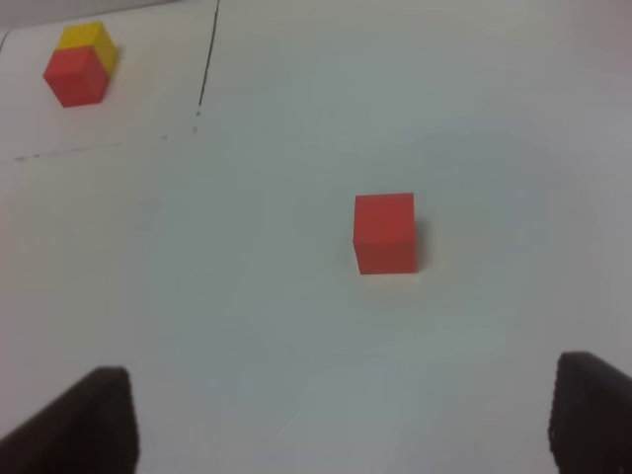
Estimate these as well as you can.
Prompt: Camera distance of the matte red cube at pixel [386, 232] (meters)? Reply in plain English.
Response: The matte red cube at pixel [386, 232] has a depth from the camera of 0.396 meters.

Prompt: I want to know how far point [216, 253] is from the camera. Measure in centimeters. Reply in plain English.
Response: In this image, the depth of point [216, 253] is roughly 46.0 centimeters.

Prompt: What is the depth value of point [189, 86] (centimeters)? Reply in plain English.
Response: In this image, the depth of point [189, 86] is roughly 59.6 centimeters.

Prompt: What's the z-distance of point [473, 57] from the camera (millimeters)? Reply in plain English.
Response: The z-distance from the camera to point [473, 57] is 553 millimeters.

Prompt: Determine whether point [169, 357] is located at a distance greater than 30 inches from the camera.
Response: No.

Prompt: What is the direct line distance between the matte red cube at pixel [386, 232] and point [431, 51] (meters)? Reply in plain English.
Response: The segment joining the matte red cube at pixel [386, 232] and point [431, 51] has a length of 0.251 meters.

